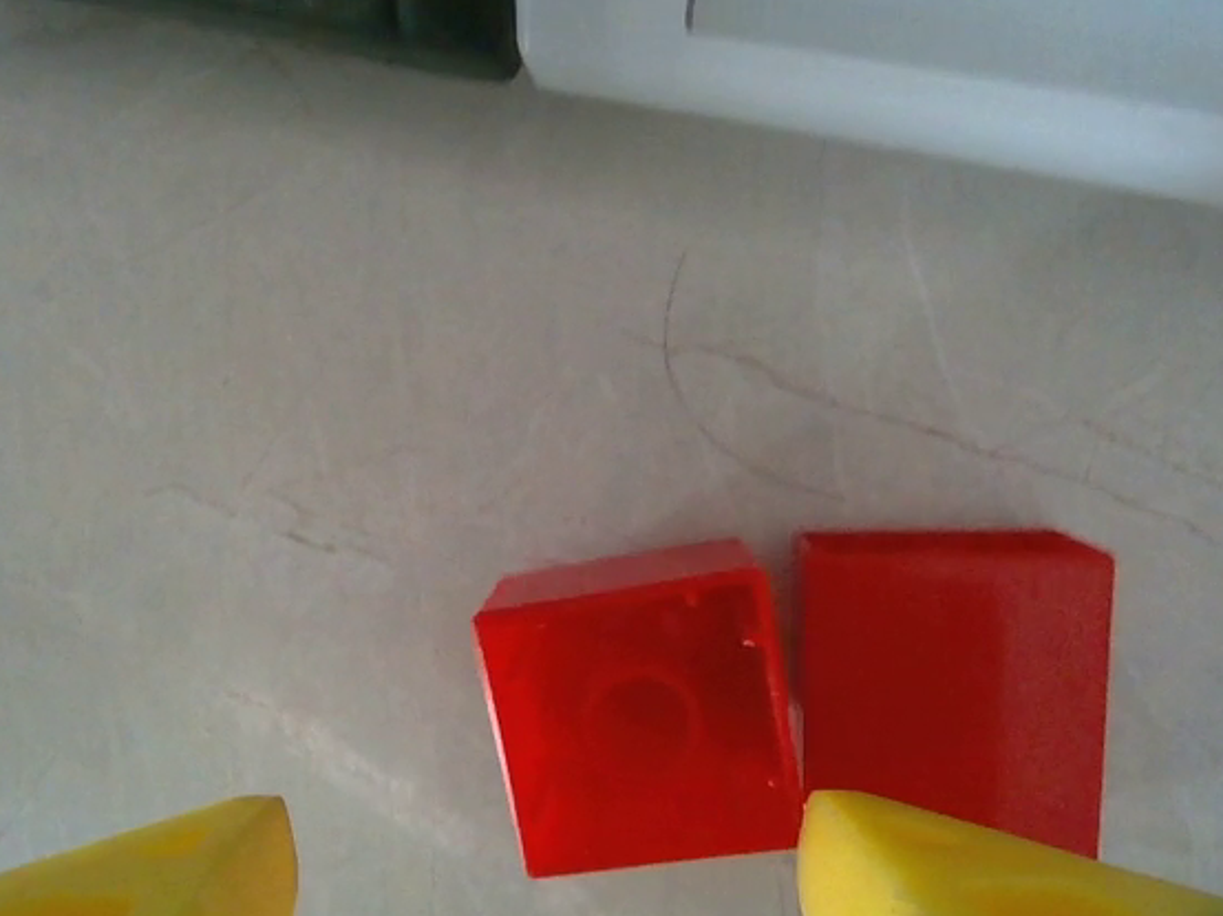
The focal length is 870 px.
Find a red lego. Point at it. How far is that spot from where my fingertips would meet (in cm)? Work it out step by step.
Where the fingertips would meet: at (544, 839), depth ≈ 9.3 cm
Red lego: at (641, 705), depth ≈ 9.6 cm
Forward = object depth - fingertip depth = 9.6 - 9.3 = 0.3 cm
Right of the fingertips ≈ 1.1 cm
Down from the fingertips ≈ -1.4 cm
Straight-line distance = √(forward² + right² + down²) = √(0.3² + 1.1² + (-1.4)²) = 1.8 cm
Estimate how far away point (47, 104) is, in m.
0.125
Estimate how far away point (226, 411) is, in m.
0.126
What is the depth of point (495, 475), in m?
0.119
